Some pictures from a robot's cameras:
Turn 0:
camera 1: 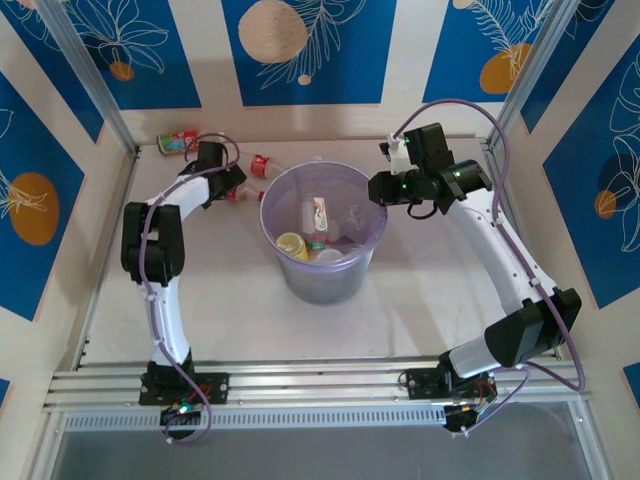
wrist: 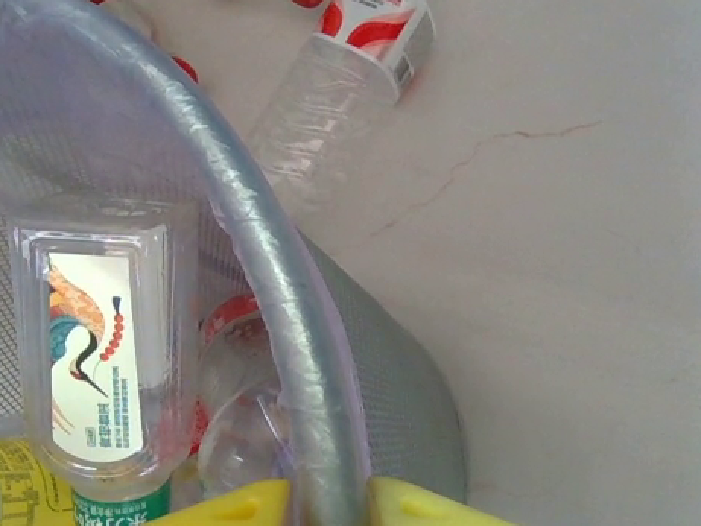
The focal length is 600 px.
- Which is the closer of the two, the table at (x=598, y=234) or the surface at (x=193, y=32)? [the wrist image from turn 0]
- the table at (x=598, y=234)
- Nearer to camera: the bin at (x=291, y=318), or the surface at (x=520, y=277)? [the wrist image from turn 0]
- the bin at (x=291, y=318)
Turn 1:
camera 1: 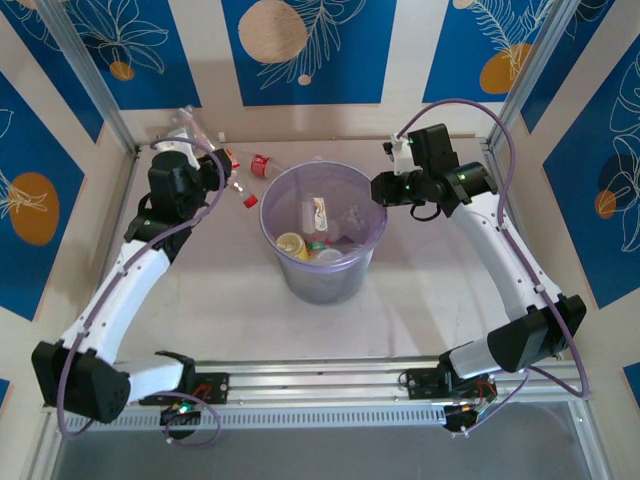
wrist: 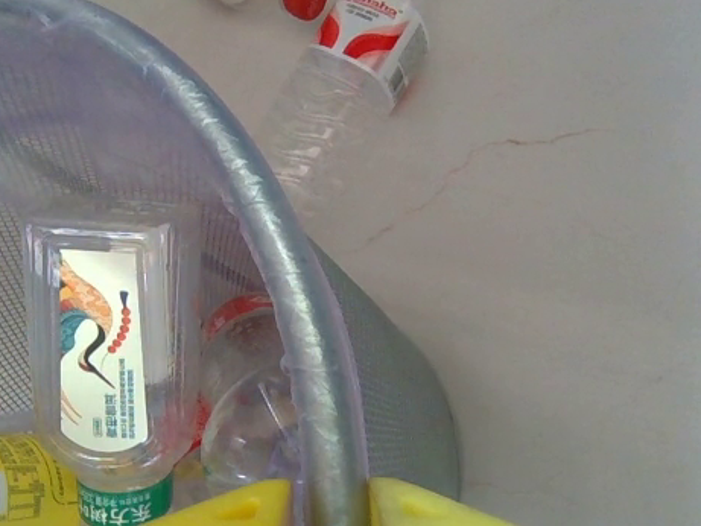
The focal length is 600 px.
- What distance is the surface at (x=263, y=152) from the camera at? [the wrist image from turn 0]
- 36.1cm
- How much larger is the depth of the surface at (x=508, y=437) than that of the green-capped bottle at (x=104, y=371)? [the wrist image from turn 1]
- 13.4cm
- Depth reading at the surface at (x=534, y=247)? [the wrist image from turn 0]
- 35.4cm
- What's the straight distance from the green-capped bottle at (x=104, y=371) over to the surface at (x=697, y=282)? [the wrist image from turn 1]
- 30.5cm
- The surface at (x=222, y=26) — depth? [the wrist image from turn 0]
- 46.6cm
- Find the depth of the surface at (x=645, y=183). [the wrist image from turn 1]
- 35.4cm
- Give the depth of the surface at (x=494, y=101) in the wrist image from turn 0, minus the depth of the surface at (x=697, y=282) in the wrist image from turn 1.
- 5.2cm
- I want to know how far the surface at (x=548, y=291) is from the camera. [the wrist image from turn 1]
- 35.4cm
